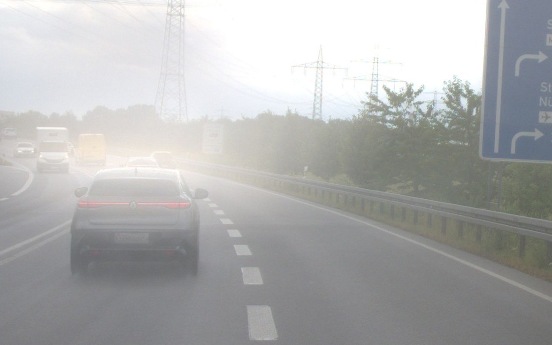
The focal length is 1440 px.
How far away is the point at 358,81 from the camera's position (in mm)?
33393

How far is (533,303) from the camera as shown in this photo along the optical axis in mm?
16381

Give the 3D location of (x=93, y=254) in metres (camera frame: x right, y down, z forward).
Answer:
(-2.36, 1.05, 18.60)

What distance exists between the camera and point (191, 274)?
18.7 meters

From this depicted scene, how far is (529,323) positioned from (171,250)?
5914 mm

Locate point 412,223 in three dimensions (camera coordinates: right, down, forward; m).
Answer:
(3.42, 1.26, 35.98)

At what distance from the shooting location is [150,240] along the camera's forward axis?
1859 centimetres

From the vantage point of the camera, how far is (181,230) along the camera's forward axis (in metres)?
18.7

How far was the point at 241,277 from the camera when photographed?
64.5ft

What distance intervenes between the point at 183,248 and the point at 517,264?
6.58m

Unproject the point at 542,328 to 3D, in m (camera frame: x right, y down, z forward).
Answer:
(2.55, 1.49, 13.80)

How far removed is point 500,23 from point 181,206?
52.9 ft

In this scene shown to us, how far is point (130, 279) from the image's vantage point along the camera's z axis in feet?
61.3

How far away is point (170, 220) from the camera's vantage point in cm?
1875

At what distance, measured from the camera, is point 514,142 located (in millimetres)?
33025
